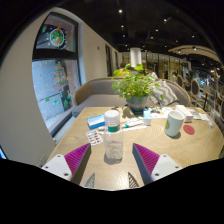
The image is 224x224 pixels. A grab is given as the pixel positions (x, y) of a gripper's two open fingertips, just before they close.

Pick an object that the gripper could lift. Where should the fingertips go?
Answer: [[97, 125], [127, 123]]

